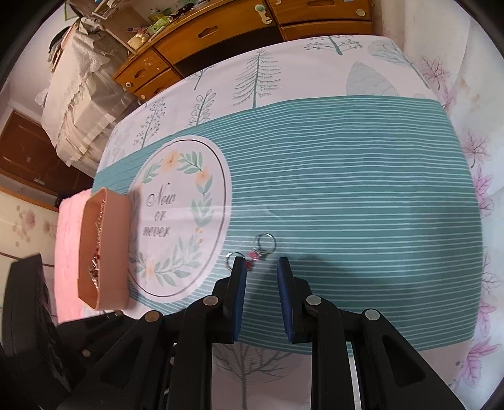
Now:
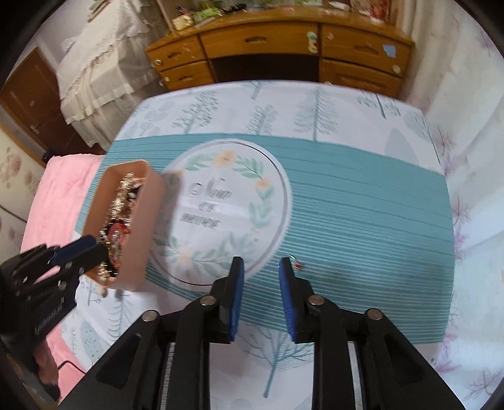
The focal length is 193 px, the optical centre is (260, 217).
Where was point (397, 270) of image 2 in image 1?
[390, 249]
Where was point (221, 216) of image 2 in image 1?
[170, 222]
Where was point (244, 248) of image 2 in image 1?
[191, 252]
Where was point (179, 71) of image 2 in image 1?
[151, 85]
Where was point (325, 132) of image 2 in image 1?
[266, 94]
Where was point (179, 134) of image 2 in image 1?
[138, 150]
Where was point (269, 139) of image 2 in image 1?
[207, 125]
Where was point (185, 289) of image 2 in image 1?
[155, 301]
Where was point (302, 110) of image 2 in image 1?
[241, 81]
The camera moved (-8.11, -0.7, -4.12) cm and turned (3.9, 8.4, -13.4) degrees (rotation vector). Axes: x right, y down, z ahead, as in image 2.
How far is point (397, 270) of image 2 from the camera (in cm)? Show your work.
In image 1: (390, 249)
Lens distortion: too large to triangulate
Depth by eye ~ 16.5 cm
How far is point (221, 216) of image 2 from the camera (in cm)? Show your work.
In image 1: (170, 222)
Lens distortion: too large to triangulate
Depth by eye ~ 22.1 cm
